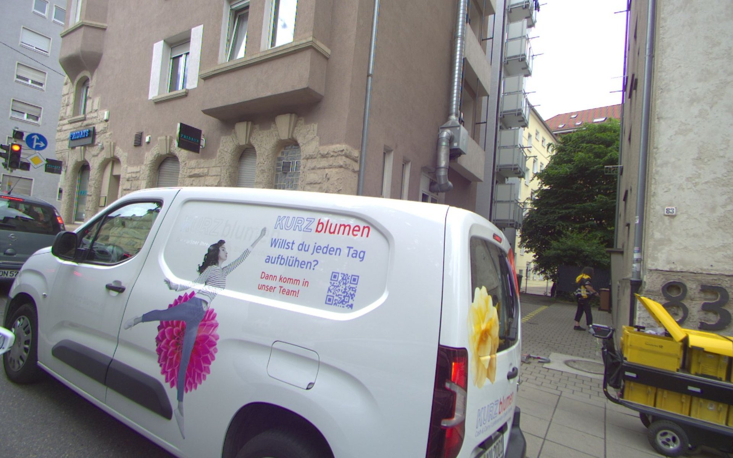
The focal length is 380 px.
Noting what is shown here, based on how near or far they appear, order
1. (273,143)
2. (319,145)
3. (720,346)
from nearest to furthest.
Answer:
(720,346), (319,145), (273,143)

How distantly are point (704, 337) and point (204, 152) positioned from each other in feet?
34.9

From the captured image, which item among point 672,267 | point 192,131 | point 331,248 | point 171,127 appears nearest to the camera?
point 331,248

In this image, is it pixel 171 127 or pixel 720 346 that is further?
pixel 171 127

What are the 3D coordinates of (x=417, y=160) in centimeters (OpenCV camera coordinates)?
(137, -212, 1046)

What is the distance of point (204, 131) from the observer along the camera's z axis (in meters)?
10.3

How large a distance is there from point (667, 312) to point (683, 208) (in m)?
1.70

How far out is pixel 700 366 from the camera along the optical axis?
3.66 m

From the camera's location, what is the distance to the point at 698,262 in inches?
181

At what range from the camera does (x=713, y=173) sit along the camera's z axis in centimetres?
460

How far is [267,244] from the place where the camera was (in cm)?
206

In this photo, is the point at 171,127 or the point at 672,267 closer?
the point at 672,267

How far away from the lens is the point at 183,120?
10847mm

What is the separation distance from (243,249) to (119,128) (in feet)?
45.0

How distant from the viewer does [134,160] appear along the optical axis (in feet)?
39.8

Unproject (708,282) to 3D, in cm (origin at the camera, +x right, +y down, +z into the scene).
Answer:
(407, 50, 451)

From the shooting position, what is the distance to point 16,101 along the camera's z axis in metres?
27.9

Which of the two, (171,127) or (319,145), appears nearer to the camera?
(319,145)

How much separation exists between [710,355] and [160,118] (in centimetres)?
1327

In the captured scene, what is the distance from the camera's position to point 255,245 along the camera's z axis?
2.11m

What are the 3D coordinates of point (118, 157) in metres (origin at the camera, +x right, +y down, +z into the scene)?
(-8.41, -2.66, 12.72)

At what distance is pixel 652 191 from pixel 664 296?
4.51 ft

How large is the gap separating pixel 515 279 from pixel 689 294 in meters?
3.83
